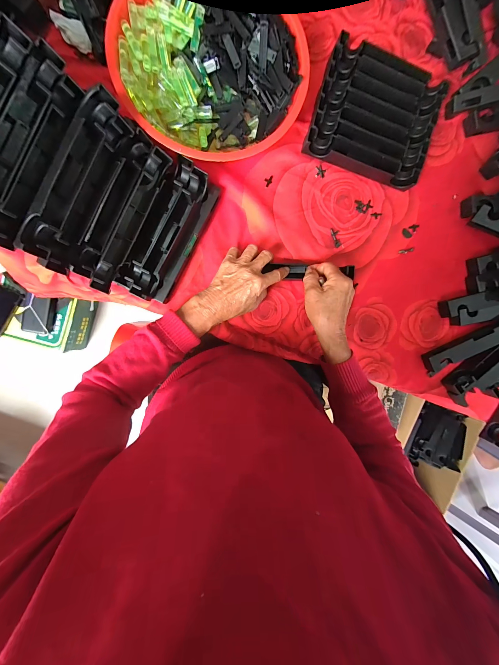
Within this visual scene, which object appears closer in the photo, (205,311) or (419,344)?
(205,311)

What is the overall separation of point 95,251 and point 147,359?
15.6 centimetres

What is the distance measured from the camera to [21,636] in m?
0.127

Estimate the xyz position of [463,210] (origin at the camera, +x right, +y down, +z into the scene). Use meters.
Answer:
(0.384, -0.218, 0.446)

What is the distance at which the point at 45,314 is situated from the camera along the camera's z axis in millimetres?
773

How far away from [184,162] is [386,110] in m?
0.329

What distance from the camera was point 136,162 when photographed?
0.324m

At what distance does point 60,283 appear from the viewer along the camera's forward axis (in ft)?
1.419

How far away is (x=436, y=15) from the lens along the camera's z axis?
393mm

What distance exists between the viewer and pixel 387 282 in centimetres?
44.3

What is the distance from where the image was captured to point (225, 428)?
23.9 centimetres

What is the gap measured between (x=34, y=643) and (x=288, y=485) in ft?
0.543

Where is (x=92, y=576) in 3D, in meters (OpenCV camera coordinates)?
(-0.094, 0.145, 0.148)

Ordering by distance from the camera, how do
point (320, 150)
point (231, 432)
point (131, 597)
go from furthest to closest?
point (320, 150)
point (231, 432)
point (131, 597)

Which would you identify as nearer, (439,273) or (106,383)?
(106,383)

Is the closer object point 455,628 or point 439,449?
point 455,628

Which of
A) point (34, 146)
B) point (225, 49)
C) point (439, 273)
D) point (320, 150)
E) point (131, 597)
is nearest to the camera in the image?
point (131, 597)

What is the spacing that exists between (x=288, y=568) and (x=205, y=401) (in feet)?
0.525

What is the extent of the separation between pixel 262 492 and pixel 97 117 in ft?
1.381

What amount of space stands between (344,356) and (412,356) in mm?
209

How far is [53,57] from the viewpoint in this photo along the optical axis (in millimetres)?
254

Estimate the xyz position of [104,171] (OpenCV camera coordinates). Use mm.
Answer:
(-185, -206, 317)

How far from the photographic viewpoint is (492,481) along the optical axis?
40.14 inches
